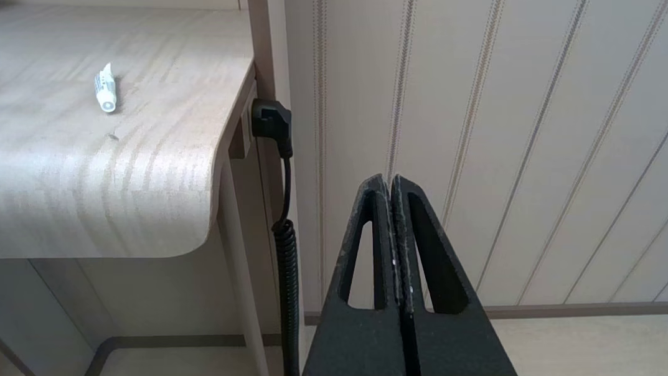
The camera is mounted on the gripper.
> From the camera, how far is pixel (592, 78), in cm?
62.0
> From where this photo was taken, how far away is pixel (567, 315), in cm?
102.3
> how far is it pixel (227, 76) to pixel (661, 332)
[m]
1.232
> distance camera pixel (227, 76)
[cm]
36.4
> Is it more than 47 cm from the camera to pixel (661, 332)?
Yes.
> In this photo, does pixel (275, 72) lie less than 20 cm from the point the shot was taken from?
No.
